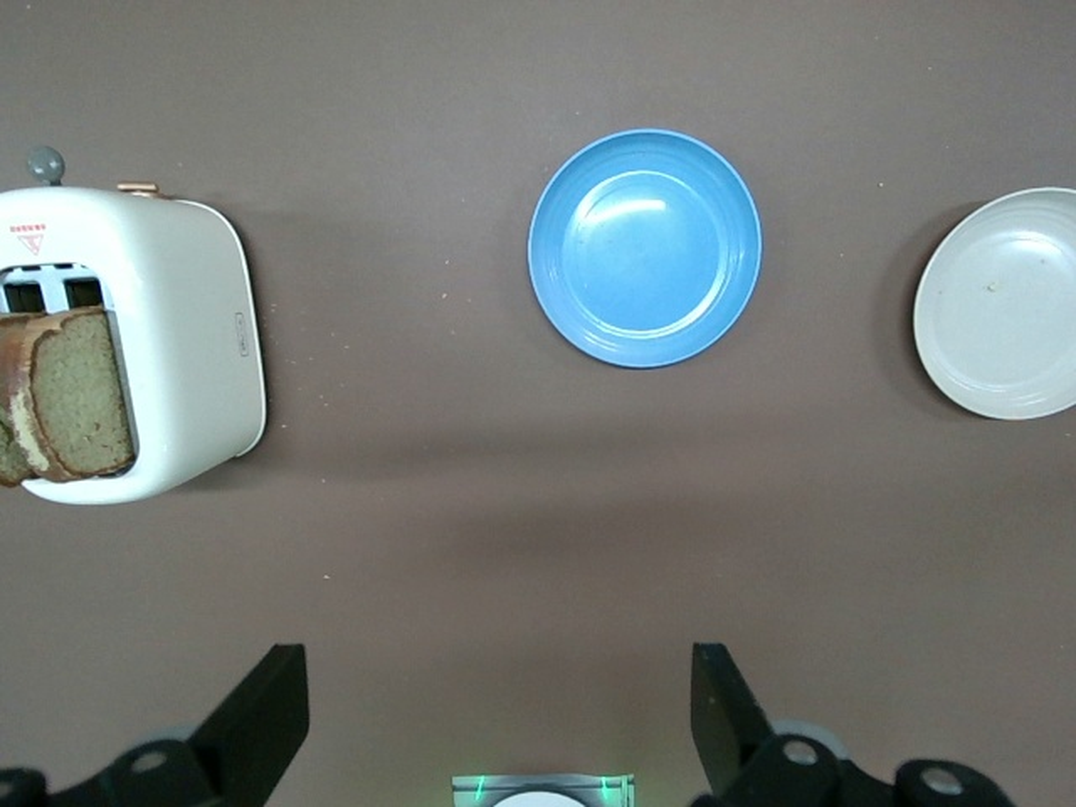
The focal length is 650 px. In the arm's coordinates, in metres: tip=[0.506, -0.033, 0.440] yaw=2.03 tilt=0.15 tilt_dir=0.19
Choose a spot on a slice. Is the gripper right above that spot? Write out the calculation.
Slice: at (64, 404)
Where the gripper would land: (552, 364)
Offset right in the image ~ -0.299 m
Offset up in the image ~ 0.013 m, after correcting for the viewing angle (in raw pixels, the point is below the landing spot)
Image right, in the arm's axes = (cos(yaw), sin(yaw)) = (cos(2.03), sin(2.03)) = (-0.443, 0.896)
Image up, in the arm's axes = (-sin(yaw), cos(yaw)) = (-0.896, -0.443)
Move = offset right * image right + offset up * image up = -0.299 * (-0.443, 0.896) + 0.013 * (-0.896, -0.443) = (0.121, -0.274) m
Target = tip + move = (0.506, -0.033) + (0.121, -0.274) = (0.627, -0.307) m
Length of the move = sqrt(0.121**2 + (-0.274)**2) = 0.300 m
Lined up (within 0.02 m)? 0.300 >= 0.02, so no
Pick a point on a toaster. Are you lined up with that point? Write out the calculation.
Toaster: at (147, 256)
Where the gripper would land: (552, 364)
Offset right in the image ~ -0.275 m
Offset up in the image ~ 0.103 m
Image right, in the arm's axes = (cos(yaw), sin(yaw)) = (cos(2.03), sin(2.03)) = (-0.443, 0.896)
Image up, in the arm's axes = (-sin(yaw), cos(yaw)) = (-0.896, -0.443)
Move = offset right * image right + offset up * image up = -0.275 * (-0.443, 0.896) + 0.103 * (-0.896, -0.443) = (0.030, -0.292) m
Target = tip + move = (0.506, -0.033) + (0.030, -0.292) = (0.536, -0.325) m
Length of the move = sqrt(0.030**2 + (-0.292)**2) = 0.294 m
Lined up (within 0.02 m)? 0.294 >= 0.02, so no
